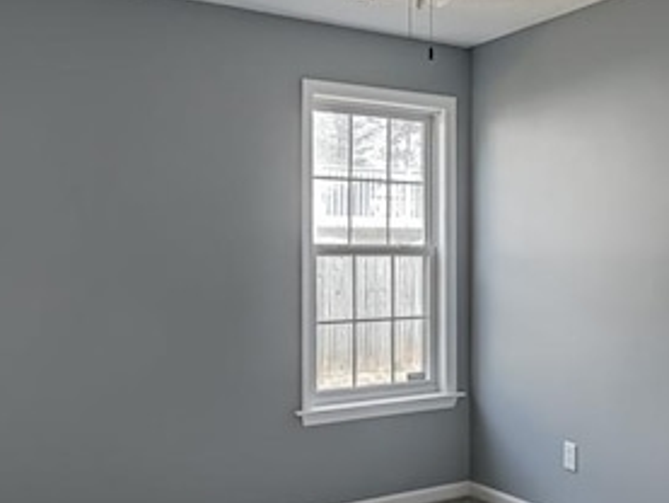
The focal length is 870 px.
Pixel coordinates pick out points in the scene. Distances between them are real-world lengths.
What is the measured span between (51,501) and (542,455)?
7.35 feet

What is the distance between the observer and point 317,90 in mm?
4425

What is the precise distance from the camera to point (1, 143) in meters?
3.75

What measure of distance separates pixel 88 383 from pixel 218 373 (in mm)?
575

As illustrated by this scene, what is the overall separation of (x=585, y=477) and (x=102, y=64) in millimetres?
2846

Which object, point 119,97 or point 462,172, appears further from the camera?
point 462,172

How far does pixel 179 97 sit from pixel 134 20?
1.23 feet

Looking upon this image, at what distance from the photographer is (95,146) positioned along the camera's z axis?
3.92m

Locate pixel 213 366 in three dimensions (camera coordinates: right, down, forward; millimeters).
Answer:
(-543, 534, 4154)

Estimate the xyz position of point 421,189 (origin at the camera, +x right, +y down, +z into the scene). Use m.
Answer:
(0.49, -0.34, 4.79)

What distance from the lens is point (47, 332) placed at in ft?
12.5

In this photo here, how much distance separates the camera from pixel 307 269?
4372mm

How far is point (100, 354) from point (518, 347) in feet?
6.61

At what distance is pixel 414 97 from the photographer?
467cm

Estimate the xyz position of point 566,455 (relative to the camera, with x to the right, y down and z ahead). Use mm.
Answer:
(1121, 987, 4084)

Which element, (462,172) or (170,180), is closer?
(170,180)

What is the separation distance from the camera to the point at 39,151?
382 cm

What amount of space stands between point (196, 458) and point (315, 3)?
84.9 inches

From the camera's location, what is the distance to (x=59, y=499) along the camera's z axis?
12.6 ft

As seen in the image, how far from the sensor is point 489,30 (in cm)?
445
